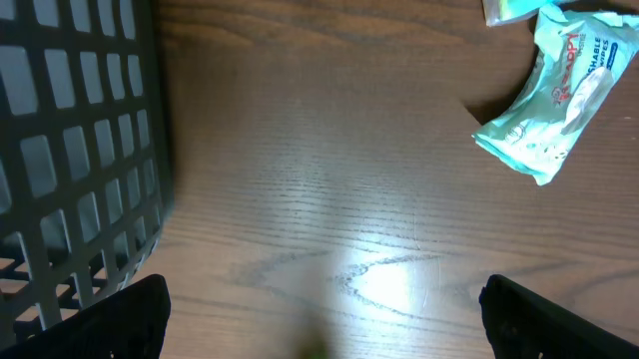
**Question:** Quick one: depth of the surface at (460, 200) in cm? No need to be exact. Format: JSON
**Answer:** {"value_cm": 28}

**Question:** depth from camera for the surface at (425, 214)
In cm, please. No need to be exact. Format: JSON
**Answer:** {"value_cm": 28}

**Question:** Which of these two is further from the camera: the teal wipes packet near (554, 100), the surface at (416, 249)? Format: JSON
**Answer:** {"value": "surface at (416, 249)"}

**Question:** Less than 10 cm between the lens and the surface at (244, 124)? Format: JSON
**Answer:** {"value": false}

